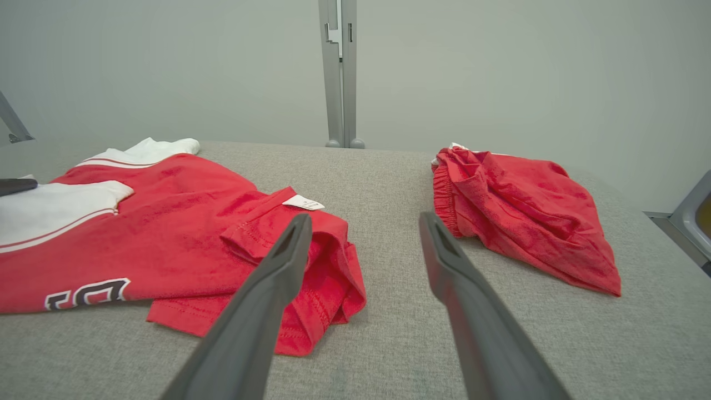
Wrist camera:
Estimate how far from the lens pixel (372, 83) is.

57 cm

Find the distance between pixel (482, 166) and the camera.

23 cm

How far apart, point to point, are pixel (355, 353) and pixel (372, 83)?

53 cm

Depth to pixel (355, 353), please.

17 cm

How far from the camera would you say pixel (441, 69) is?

54 cm

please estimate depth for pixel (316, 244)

17 cm

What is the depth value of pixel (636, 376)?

16 cm

